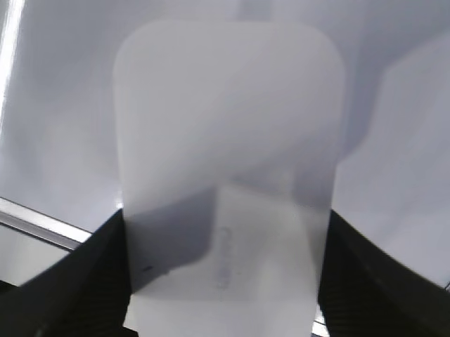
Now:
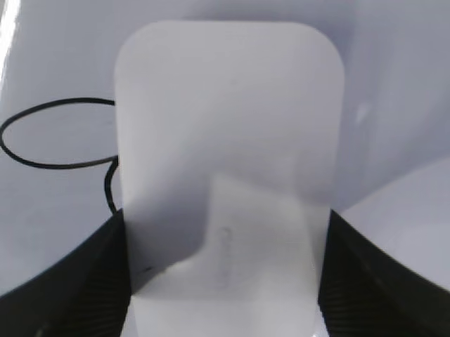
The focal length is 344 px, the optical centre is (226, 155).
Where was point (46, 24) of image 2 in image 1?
out of view
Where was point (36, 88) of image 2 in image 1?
out of view
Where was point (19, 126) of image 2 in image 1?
out of view
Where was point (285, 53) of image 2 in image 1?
out of view
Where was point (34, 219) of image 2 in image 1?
out of view
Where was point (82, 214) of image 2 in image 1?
out of view
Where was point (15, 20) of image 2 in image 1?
out of view
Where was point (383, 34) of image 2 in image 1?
out of view
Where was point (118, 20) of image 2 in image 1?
out of view
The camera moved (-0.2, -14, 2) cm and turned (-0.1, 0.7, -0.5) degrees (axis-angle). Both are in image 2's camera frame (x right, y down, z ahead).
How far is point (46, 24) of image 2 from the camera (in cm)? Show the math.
Same point in image 1: out of view, so can't triangulate
Depth: about 12.1 cm
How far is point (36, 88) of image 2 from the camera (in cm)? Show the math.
Same point in image 1: out of view, so can't triangulate
Depth: about 13.0 cm
